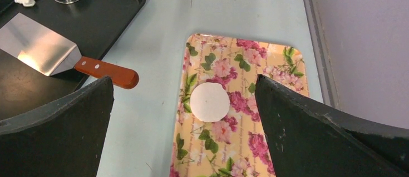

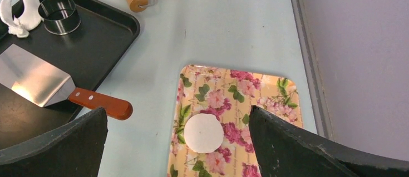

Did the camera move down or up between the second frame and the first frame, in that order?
down
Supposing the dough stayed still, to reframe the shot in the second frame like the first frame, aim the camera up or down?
down
